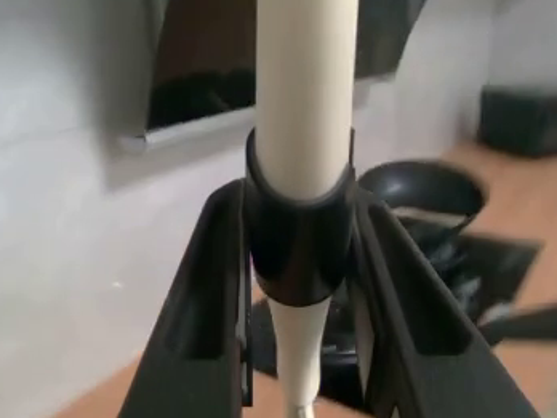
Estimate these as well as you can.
Which has the lower depth value, the spot at column 58, row 233 or the spot at column 447, row 64?
the spot at column 58, row 233
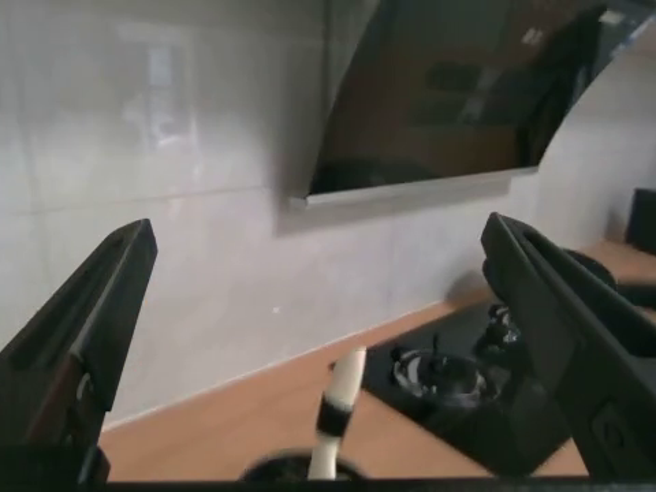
Which has the lower depth value, the spot at column 309, row 397 or the spot at column 60, row 60?
the spot at column 60, row 60
